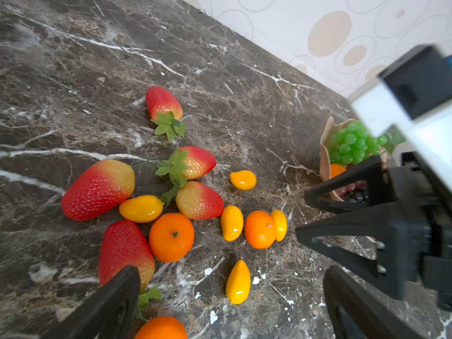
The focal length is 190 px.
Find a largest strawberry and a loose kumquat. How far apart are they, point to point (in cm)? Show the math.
Largest strawberry: at (98, 189), depth ~ 16.5 cm
Loose kumquat: at (237, 282), depth ~ 19.8 cm
Gap in the image plane ~ 15.4 cm
Depth gap = 19.8 - 16.5 = 3.3 cm
Straight-line distance = sqrt(gap in the image plane**2 + depth gap**2) = sqrt(15.4**2 + 3.3**2) = 15.7 cm
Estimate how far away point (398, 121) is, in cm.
11.7
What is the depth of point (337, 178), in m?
0.19
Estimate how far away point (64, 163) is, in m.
0.18
